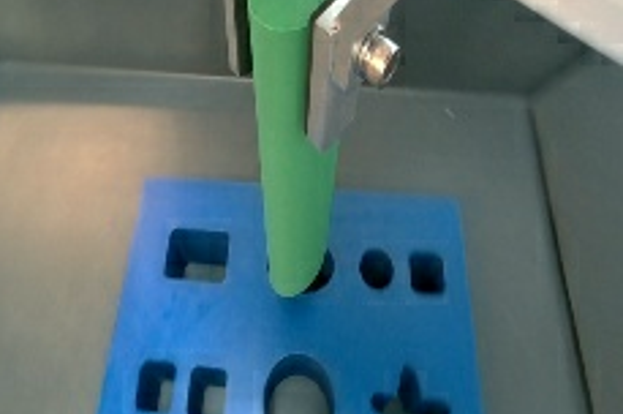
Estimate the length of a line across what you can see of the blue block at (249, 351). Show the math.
Real span ≈ 22.8 cm
Endpoints: (112, 351), (474, 351)
Span in the image = 474 − 112 = 362 px
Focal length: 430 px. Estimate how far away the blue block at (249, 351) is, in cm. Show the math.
Distance = focal length × real span ÷ span in the image = 430 × 22.8 ÷ 362 = 27.1 cm
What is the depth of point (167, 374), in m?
0.293
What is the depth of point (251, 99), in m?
0.408
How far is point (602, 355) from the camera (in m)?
0.287
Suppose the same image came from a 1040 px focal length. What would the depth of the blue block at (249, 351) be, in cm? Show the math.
Distance = focal length × real span ÷ span in the image = 1040 × 22.8 ÷ 362 = 65.5 cm
